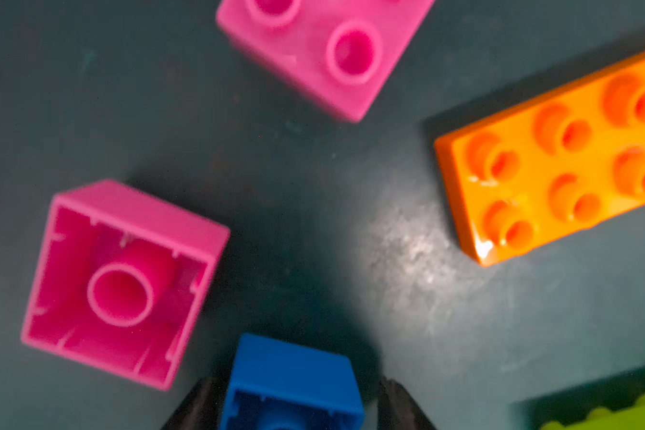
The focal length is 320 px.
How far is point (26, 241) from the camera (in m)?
0.082
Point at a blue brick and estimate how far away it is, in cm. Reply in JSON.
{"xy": [293, 413], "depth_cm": 7.8}
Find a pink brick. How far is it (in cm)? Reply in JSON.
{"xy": [130, 253], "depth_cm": 6.7}
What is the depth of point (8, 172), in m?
0.078
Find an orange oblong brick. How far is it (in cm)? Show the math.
Location: (620, 139)
Endpoints: (576, 80), (628, 210)
Size in the image = √((628 − 576)² + (210 − 80)²) = 140 px
True size ≈ 3.3 cm
Depth = focal length × true size ÷ size in the image = 320 × 3.3 ÷ 140 = 7.5 cm
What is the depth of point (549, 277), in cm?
8.9
